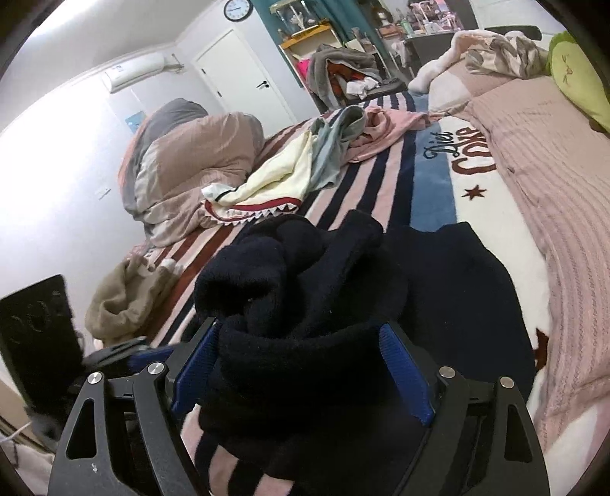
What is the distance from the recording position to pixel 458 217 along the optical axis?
24.9 centimetres

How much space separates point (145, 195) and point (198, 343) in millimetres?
804

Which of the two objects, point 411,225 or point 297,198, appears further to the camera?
point 297,198

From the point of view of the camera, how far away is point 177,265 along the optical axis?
520 mm

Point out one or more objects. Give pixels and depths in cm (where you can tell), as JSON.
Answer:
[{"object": "rolled duvet", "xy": [182, 164], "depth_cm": 64.7}, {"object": "rumpled garment", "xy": [305, 275]}]

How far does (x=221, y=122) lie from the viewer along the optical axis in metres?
0.668

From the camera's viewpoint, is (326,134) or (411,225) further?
(326,134)

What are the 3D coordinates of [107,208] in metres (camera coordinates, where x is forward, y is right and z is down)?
(1.736, -1.918, -0.508)

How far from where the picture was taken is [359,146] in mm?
494

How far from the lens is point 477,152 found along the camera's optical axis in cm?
30.1

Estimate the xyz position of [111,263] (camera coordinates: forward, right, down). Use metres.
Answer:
(1.767, -1.841, 0.034)

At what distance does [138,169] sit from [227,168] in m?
0.365

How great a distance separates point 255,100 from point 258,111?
0.181m

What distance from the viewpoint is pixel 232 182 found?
0.697 metres

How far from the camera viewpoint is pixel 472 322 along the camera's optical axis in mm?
147

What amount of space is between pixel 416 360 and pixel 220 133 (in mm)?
811

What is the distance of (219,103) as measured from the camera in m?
2.922

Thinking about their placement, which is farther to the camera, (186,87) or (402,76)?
(186,87)
